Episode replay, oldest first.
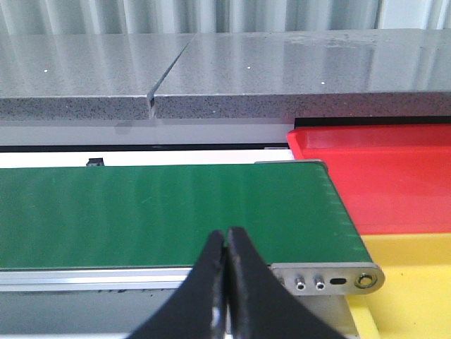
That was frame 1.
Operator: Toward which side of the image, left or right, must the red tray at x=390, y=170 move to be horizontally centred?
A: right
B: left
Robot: B
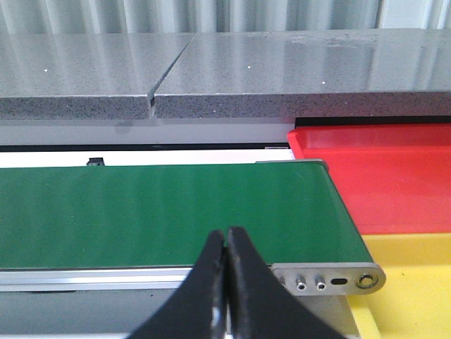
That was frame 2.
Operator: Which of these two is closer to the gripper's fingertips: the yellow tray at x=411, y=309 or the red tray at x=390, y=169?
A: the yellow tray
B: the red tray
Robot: A
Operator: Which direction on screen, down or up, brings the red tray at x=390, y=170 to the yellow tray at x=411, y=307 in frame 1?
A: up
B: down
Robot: B
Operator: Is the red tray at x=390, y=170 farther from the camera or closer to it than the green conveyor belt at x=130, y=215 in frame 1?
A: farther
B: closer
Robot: A
